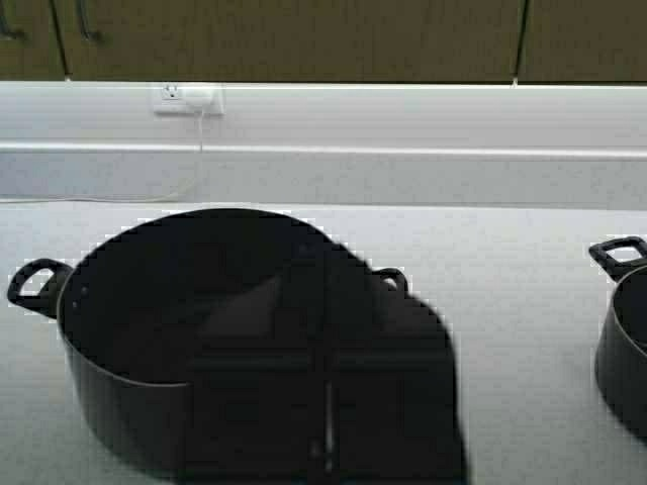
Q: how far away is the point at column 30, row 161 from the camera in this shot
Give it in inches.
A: 39.5 in.
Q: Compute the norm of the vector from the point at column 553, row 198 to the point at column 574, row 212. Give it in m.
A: 0.047 m.
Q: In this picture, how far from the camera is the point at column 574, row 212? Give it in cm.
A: 98.6 cm.
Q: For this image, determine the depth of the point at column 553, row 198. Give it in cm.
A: 96.7 cm.
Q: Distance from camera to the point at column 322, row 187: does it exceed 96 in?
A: No.
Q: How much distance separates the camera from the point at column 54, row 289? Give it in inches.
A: 24.3 in.
